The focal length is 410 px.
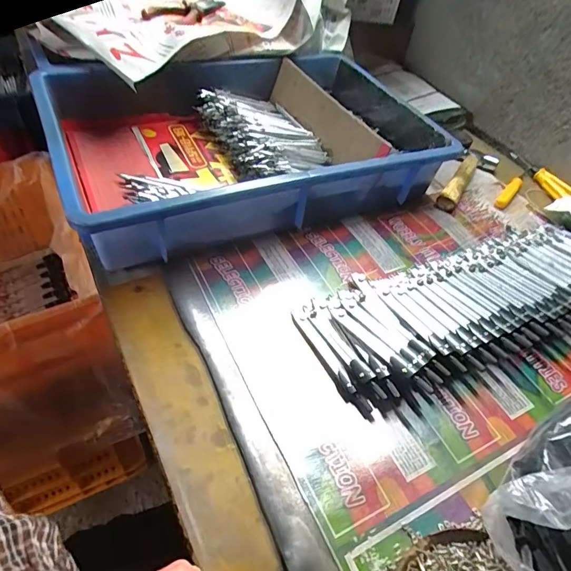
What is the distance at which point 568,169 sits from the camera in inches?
22.51

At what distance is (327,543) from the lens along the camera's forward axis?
0.875ft

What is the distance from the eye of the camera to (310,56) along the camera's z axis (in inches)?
23.55

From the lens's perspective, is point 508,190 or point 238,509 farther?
point 508,190

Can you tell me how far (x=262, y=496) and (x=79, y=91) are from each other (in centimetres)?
50.2

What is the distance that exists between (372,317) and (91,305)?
34.3 cm

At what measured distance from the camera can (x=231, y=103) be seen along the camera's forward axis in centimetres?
53.7

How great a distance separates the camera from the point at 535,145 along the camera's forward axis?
23.60 inches

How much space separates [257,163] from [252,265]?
0.13 metres

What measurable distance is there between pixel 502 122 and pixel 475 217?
0.21 m

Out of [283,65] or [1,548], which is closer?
[1,548]

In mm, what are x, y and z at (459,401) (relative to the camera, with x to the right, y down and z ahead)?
(148, 98, 351)

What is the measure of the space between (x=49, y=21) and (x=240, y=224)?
0.36m

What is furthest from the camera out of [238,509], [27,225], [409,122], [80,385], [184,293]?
[27,225]

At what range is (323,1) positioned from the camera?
571 mm

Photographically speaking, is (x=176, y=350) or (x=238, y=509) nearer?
(x=238, y=509)

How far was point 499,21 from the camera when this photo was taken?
0.59 meters

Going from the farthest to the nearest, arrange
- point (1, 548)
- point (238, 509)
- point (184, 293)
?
point (184, 293)
point (238, 509)
point (1, 548)

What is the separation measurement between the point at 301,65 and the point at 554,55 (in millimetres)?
338

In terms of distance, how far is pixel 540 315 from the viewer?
0.38 m

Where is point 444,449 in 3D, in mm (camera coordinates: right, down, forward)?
(124, 127, 321)

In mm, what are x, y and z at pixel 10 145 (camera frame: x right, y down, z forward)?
(-561, -285, 844)

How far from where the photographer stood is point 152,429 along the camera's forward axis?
12.06 inches
